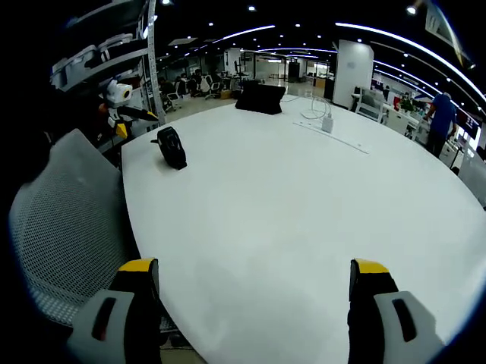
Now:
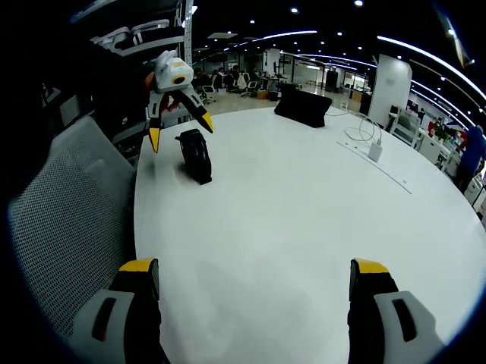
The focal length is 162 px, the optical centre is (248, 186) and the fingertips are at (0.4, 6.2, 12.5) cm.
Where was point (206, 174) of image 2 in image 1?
[182, 161]
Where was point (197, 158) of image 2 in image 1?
[173, 148]
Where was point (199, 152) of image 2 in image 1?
[174, 143]
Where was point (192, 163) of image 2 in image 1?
[169, 154]
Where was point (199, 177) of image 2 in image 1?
[176, 165]
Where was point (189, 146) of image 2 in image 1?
[166, 140]
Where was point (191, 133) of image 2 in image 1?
[166, 130]
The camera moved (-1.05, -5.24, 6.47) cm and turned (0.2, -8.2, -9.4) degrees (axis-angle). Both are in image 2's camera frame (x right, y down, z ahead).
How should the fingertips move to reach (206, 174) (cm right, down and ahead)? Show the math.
In image 1: (182, 161)
Lens distortion: too large to triangulate
Depth by eye ≈ 29.5 cm
Right of the camera ≈ -7.9 cm
Down from the camera ≈ -2.2 cm
From the fingertips = (right, down, depth) - fingertips = (-7.9, -2.2, 29.5) - (0.4, 6.2, 12.5) = (-8.3, -8.4, 17.0) cm
If I closed now, would that point be between the fingertips? no
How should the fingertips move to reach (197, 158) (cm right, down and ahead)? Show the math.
In image 1: (173, 148)
Lens distortion: too large to triangulate
Depth by eye ≈ 27.5 cm
Right of the camera ≈ -9.3 cm
Down from the camera ≈ -5.1 cm
From the fingertips = (right, down, depth) - fingertips = (-9.3, -5.1, 27.5) - (0.4, 6.2, 12.5) = (-9.7, -11.3, 15.0) cm
If I closed now, would that point be between the fingertips? no
